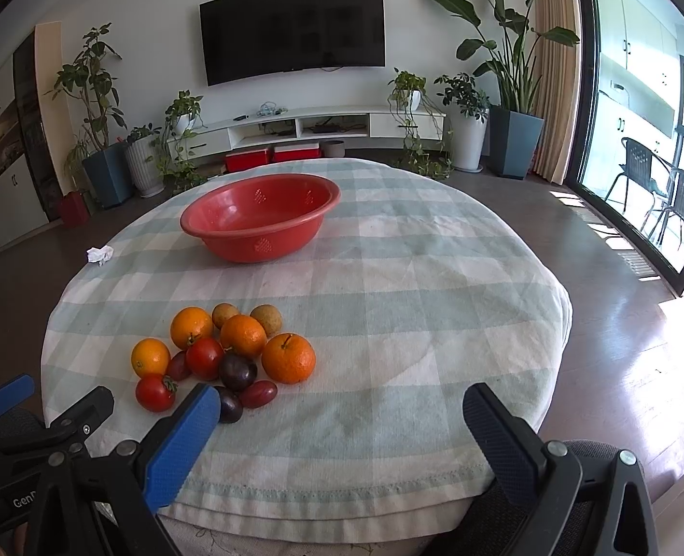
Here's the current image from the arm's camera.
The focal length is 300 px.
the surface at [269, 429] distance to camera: 17.6 cm
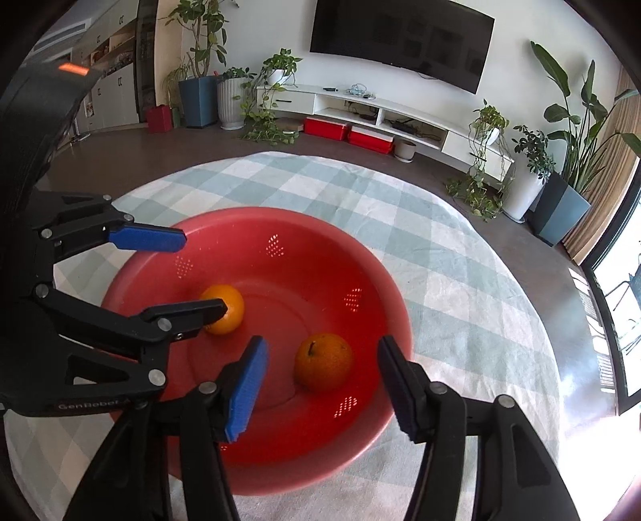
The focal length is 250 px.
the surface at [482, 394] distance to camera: 16.1 cm
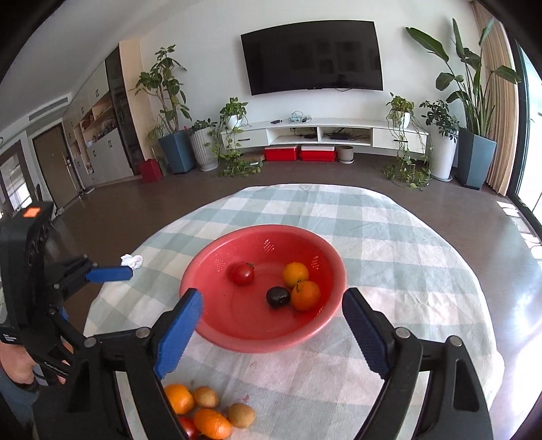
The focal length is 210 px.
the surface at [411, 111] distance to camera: 130.7 cm
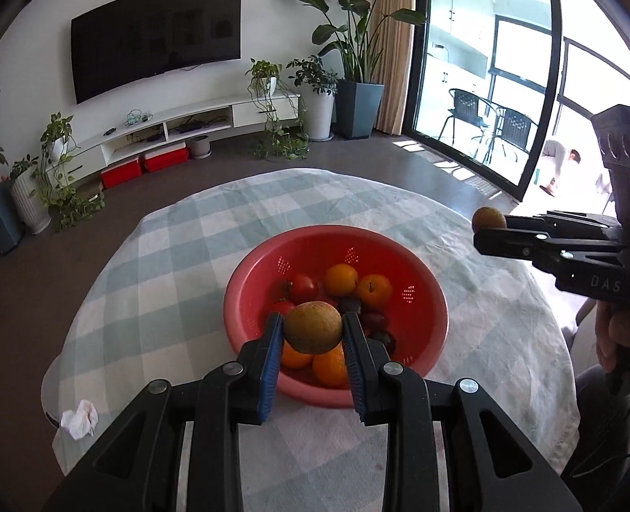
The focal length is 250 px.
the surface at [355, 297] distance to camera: 26.5 cm
